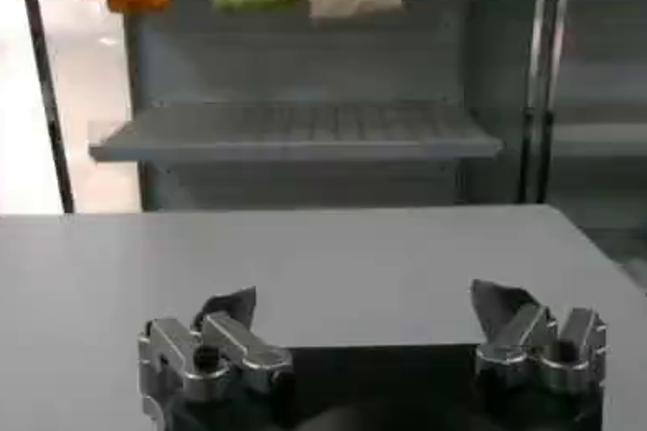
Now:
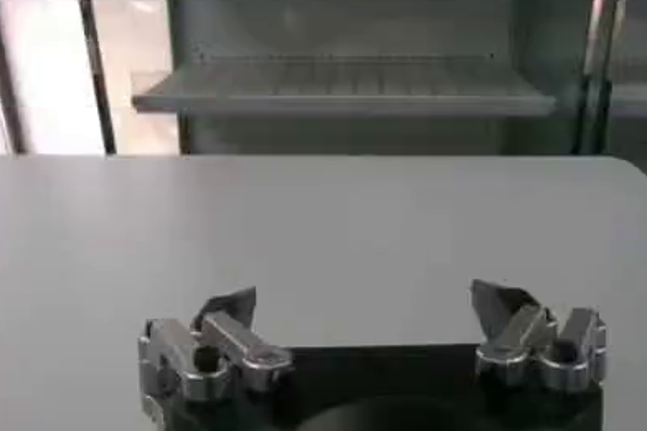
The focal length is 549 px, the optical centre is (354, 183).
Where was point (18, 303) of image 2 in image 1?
out of view
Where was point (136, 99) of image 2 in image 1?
[94, 149]
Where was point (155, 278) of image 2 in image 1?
[102, 341]
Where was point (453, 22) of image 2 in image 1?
[405, 67]
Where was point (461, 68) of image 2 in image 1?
[414, 111]
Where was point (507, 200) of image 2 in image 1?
[444, 250]
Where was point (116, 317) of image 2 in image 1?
[62, 383]
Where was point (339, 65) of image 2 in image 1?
[296, 110]
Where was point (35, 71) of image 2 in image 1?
out of view
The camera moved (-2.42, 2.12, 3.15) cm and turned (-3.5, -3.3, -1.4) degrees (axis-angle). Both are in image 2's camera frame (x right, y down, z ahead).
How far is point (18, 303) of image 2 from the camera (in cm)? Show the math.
Match in image 1: out of view, so can't triangulate
Depth by eye ≈ 37.4 cm
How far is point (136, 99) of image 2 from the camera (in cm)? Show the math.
Match in image 1: (94, 149)
Lens distortion: small
Without the rotation = (94, 149) rotated by (3.5, 3.3, 1.4) degrees = (132, 111)
Disparity in y = 111 - 99 = 12 px
Pixels from centre = 111 - 183 = -72 px
Depth = (focal length · move down - pixels from centre · move ahead) / disparity = (549 · 2.12 - (-72) · 3.15) / 12 = (1163.88 - (-226.8)) / 12 = 1390.68 / 12 = 115.9 cm
